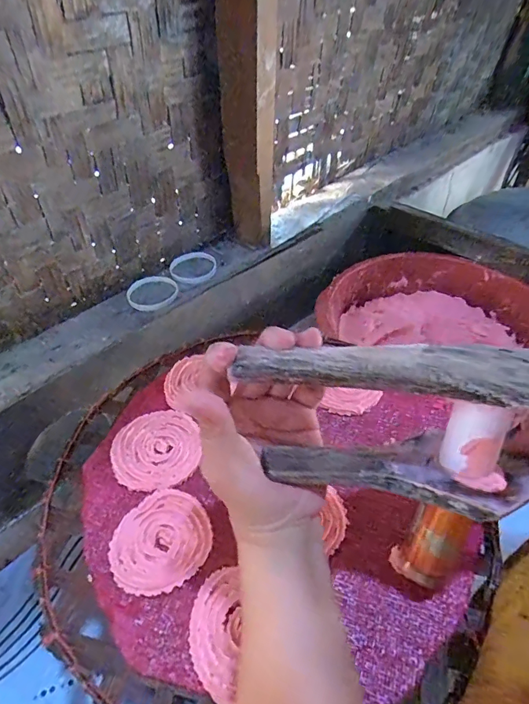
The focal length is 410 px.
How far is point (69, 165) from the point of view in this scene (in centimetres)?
55.1

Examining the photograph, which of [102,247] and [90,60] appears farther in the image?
[102,247]

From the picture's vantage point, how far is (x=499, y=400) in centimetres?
21.4

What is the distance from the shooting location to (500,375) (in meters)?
0.219

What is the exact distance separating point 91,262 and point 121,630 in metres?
0.532

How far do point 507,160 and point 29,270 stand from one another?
5.878ft

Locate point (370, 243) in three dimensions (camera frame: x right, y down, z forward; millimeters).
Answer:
(202, -208, 787)

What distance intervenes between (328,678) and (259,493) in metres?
0.096

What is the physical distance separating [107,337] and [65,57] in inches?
14.48

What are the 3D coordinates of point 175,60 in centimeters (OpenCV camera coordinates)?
(-12.5, -41.0, 56.9)

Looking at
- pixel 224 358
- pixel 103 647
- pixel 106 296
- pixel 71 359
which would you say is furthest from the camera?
pixel 106 296

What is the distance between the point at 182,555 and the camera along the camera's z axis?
33.2 cm

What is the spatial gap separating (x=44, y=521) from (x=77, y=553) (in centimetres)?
4.6

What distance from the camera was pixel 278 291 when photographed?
2.361 feet

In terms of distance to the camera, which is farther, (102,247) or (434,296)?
(434,296)

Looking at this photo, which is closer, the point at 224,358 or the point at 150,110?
the point at 224,358

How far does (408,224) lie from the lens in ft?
2.461

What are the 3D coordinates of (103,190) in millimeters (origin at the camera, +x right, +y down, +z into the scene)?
(-241, -243, 611)

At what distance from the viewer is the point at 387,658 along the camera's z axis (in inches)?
11.48

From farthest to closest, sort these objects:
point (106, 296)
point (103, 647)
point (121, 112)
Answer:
1. point (106, 296)
2. point (121, 112)
3. point (103, 647)

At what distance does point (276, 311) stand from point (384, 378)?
0.518m

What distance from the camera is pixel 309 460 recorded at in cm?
25.1

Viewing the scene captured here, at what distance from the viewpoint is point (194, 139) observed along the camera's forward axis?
2.196 ft
